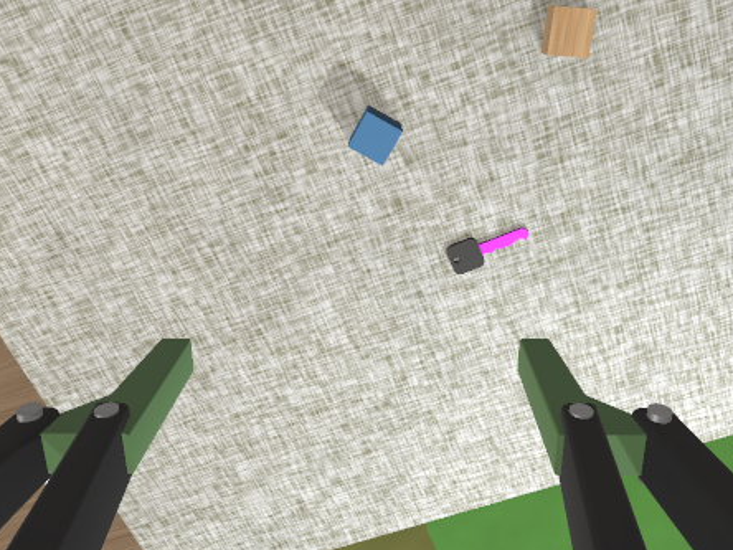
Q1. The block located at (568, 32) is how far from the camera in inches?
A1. 14.1 in

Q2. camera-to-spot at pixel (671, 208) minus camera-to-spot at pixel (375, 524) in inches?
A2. -4.6 in

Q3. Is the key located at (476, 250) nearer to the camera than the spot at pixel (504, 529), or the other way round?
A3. The key located at (476, 250)

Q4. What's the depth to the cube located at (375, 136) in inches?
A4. 14.9 in

